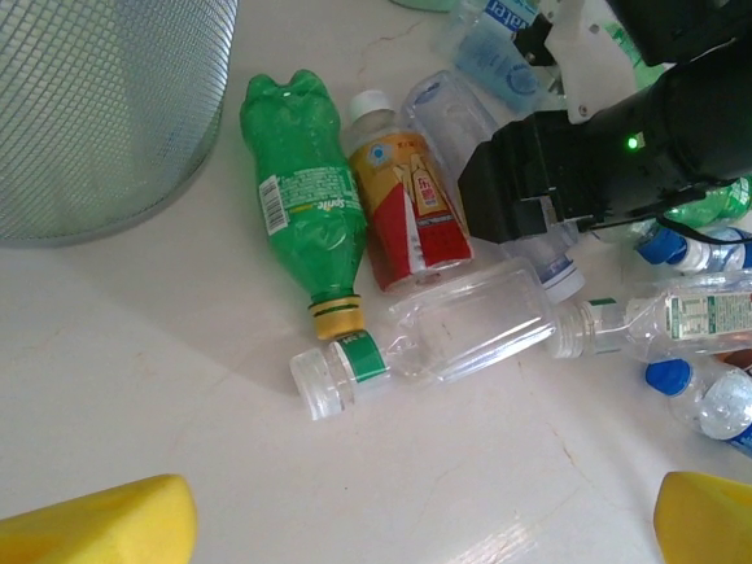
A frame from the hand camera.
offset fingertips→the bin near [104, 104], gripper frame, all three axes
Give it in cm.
Left 12 cm / up 6 cm / forward 14 cm.

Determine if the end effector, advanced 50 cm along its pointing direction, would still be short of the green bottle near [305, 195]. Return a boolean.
False

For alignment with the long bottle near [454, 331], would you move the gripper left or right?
Right.

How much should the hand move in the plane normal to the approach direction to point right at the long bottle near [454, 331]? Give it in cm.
Right 2 cm / down 7 cm.

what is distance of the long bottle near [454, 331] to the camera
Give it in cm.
31 cm.

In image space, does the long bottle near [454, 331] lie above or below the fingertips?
Above.

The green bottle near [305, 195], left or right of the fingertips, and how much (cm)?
Left 7 cm.

